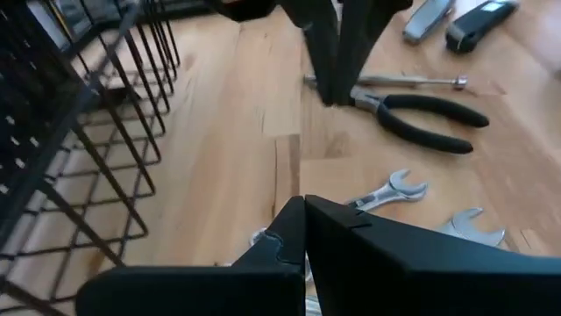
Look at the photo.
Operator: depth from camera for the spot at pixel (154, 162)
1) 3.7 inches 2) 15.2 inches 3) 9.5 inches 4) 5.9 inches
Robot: 3
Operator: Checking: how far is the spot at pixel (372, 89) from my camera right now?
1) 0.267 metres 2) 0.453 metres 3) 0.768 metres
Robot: 1
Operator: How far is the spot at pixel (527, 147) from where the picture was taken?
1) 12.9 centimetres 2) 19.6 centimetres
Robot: 2
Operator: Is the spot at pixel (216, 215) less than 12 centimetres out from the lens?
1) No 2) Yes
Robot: 1
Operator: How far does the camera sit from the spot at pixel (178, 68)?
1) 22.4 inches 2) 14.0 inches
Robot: 2
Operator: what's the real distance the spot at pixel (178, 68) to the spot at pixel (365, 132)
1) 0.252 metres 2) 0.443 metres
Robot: 1
